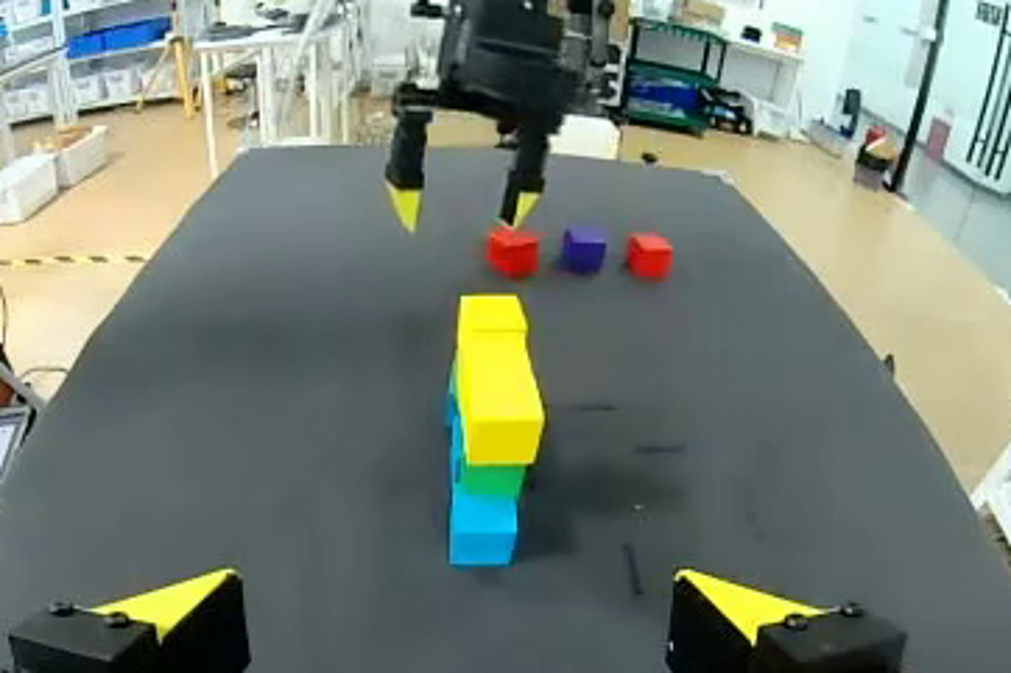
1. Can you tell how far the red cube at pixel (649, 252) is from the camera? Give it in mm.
510
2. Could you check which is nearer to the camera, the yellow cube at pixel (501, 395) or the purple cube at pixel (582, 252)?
yellow cube
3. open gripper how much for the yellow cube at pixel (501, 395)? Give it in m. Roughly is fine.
0.03
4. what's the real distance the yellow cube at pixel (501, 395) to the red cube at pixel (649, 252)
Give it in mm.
318
